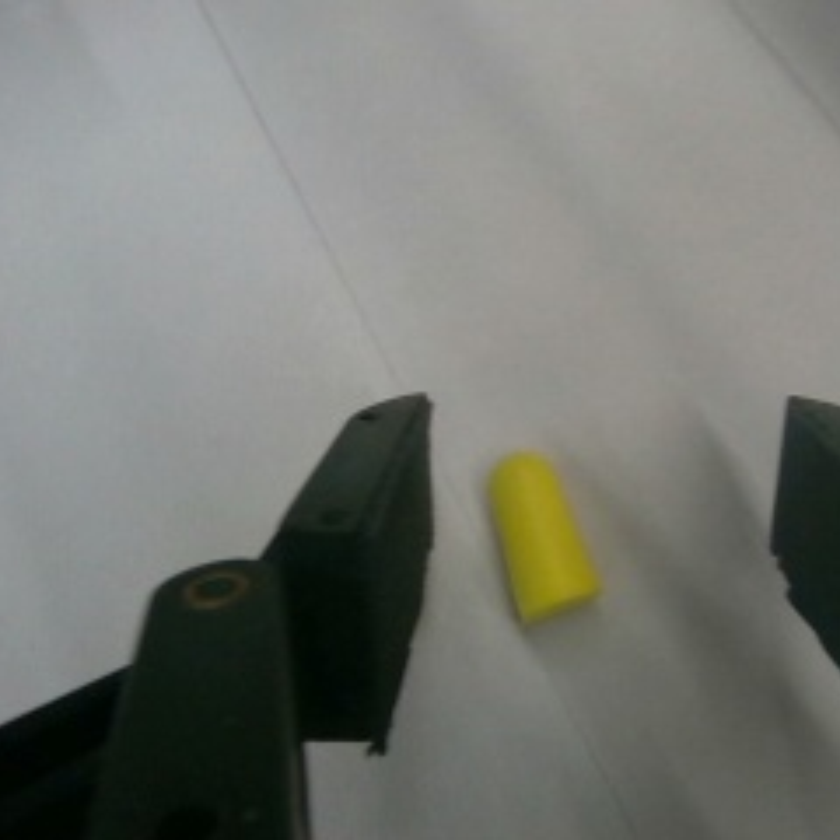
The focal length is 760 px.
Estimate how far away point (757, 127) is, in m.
0.141
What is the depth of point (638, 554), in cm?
11.9
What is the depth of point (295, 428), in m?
0.129
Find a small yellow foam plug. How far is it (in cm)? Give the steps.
Pixel: (551, 572)
Edge pixels: (504, 461), (563, 607)
Size in the image = √((563 − 504)² + (607 − 461)²) = 157 px
Real size ≈ 2.4 cm
Distance from the camera = focal length × real size ÷ size in the image = 760 × 2.4 ÷ 157 = 11.6 cm
